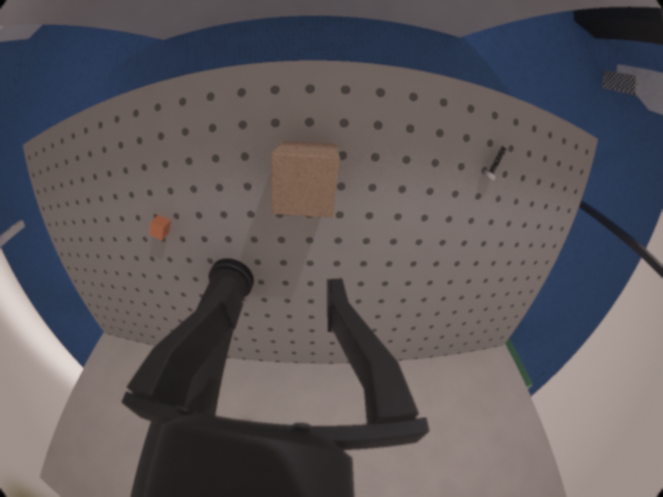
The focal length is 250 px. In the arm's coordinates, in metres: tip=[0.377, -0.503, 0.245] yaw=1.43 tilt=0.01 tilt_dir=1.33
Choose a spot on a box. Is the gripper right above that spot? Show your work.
Box: pixel (305, 178)
Spot straight below the gripper: (305, 181)
Error right in the picture ≈ 0.000 m
Error up in the picture ≈ 0.003 m
Picture right, in the arm's axes = (cos(yaw), sin(yaw)) = (cos(1.43), sin(1.43)) = (0.140, 0.990)
Picture up, in the arm's axes = (-sin(yaw), cos(yaw)) = (-0.990, 0.140)
Move = error right × picture right + error up × picture up = 0.000 × (0.140, 0.990) + 0.003 × (-0.990, 0.140) = (-0.003, 0.000) m
Goal = tip + move = (0.377, -0.503) + (-0.003, 0.000) = (0.374, -0.503) m
Distance to move = √((-0.003)² + 0.000²) = 0.003 m
Lined up (within 0.02 m)? 0.003 < 0.02, so yes
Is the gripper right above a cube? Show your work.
Cube: pixel (160, 227)
Spot straight below the gripper: (305, 181)
Error right in the picture ≈ -0.268 m
Error up in the picture ≈ -0.083 m
Picture right, in the arm's axes = (cos(yaw), sin(yaw)) = (cos(1.43), sin(1.43)) = (0.140, 0.990)
Picture up, in the arm's axes = (-sin(yaw), cos(yaw)) = (-0.990, 0.140)
Move = error right × picture right + error up × picture up = -0.268 × (0.140, 0.990) + (-0.083) × (-0.990, 0.140) = (0.045, -0.277) m
Goal = tip + move = (0.377, -0.503) + (0.045, -0.277) = (0.422, -0.780) m
Distance to move = √(0.045² + (-0.277)²) = 0.281 m
Lined up (within 0.02 m)? 0.281 ≥ 0.02, so no
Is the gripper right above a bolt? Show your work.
Bolt: pixel (495, 164)
Spot straight below the gripper: (305, 181)
Error right in the picture ≈ 0.300 m
Error up in the picture ≈ 0.018 m
Picture right, in the arm's axes = (cos(yaw), sin(yaw)) = (cos(1.43), sin(1.43)) = (0.140, 0.990)
Picture up, in the arm's axes = (-sin(yaw), cos(yaw)) = (-0.990, 0.140)
Move = error right × picture right + error up × picture up = 0.300 × (0.140, 0.990) + 0.018 × (-0.990, 0.140) = (0.024, 0.300) m
Goal = tip + move = (0.377, -0.503) + (0.024, 0.300) = (0.401, -0.203) m
Distance to move = √(0.024² + 0.300²) = 0.301 m
Lined up (within 0.02 m)? 0.301 ≥ 0.02, so no
